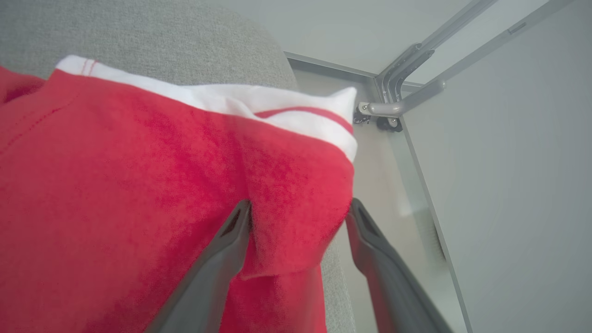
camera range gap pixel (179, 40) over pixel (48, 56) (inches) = 2.1
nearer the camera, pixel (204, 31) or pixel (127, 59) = pixel (127, 59)
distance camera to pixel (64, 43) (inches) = 5.3
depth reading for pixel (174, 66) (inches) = 6.8
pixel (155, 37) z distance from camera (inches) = 6.7
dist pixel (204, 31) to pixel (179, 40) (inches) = 1.0
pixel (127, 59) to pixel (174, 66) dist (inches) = 1.2
